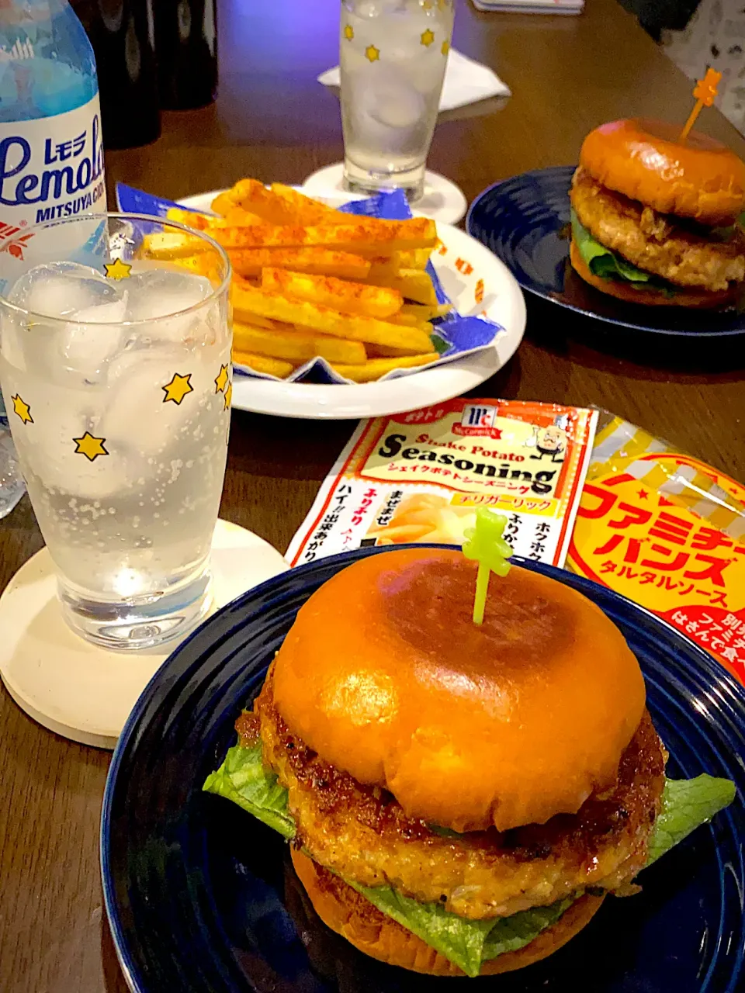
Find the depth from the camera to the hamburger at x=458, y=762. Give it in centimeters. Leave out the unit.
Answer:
32.9
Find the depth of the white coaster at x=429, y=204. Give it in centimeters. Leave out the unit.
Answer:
68.3
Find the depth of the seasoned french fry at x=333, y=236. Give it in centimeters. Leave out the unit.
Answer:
52.5
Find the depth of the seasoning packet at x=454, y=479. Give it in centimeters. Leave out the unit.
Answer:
49.8
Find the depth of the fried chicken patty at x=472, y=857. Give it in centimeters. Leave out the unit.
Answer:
33.8
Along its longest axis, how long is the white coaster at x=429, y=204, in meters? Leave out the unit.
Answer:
0.083
